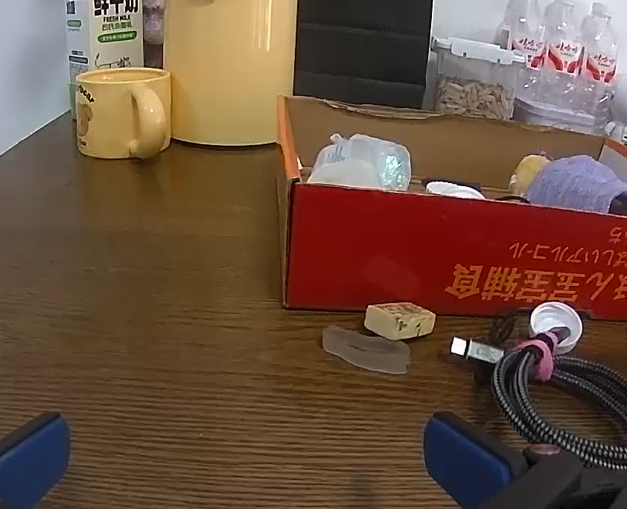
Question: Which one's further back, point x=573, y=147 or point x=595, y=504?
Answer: Point x=573, y=147.

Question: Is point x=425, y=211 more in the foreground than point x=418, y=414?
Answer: Nope.

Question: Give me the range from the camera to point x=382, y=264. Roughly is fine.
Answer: Roughly 28 cm.

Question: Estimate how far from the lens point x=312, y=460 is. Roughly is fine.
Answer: Roughly 20 cm.

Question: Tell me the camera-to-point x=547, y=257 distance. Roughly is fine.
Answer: Roughly 29 cm.

